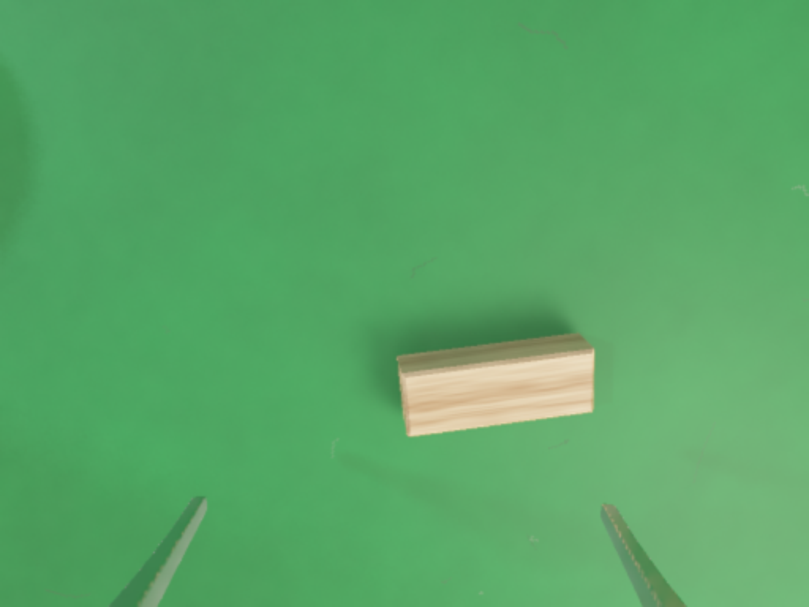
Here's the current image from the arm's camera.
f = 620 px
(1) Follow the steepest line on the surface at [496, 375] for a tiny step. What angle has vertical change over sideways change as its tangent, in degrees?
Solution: Around 0 degrees
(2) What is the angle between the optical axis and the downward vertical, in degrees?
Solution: Around 21 degrees
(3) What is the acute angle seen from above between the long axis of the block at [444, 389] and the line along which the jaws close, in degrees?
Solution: Around 6 degrees
